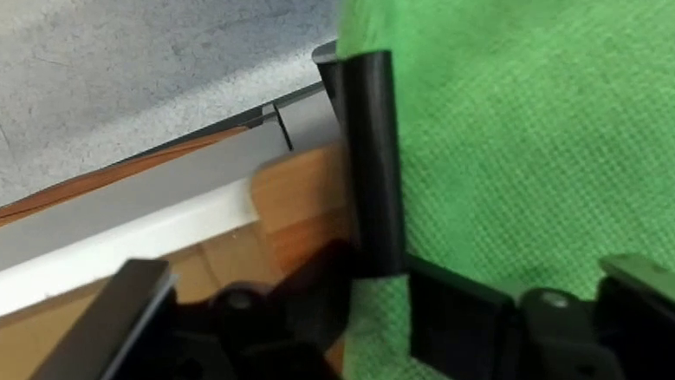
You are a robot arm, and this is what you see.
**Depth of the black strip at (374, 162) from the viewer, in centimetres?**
The black strip at (374, 162) lies at roughly 14.4 centimetres from the camera.

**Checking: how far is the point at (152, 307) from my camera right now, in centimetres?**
The camera is separated from the point at (152, 307) by 11.4 centimetres.

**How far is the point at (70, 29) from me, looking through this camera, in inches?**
Looking through the camera, the point at (70, 29) is about 27.5 inches away.

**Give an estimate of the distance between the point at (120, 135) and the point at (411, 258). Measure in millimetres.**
Straight-line distance, the point at (120, 135) to the point at (411, 258): 637 millimetres.

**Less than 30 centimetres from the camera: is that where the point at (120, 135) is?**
No

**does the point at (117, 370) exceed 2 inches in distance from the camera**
Yes

